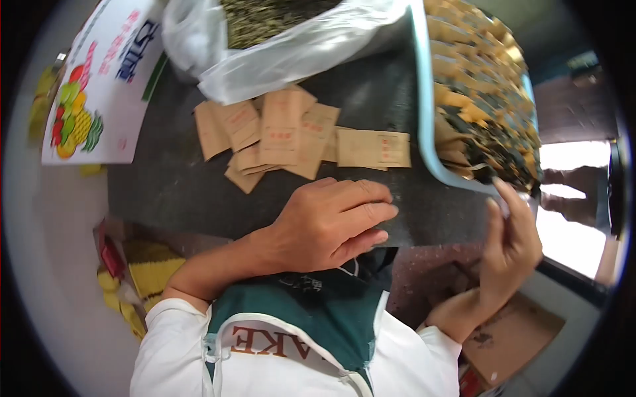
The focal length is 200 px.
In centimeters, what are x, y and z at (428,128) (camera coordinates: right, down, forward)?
(12.5, -6.8, 19.1)

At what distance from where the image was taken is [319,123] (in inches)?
10.80

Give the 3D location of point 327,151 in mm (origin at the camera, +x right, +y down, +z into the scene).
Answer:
(17, -53, 274)

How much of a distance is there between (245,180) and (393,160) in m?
0.214

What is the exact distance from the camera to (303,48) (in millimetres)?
140

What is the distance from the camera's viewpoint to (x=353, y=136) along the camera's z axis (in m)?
0.273

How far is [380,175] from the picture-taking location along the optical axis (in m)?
0.283

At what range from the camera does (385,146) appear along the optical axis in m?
0.275

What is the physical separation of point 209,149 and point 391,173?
281 millimetres

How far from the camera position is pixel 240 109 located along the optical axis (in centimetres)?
27.3

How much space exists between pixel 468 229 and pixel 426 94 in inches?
9.58

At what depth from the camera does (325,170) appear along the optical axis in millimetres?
289

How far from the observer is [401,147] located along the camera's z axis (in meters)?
0.272

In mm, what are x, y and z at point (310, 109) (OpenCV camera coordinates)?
(-6, -115, 275)

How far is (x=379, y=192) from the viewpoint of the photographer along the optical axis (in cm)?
19.1
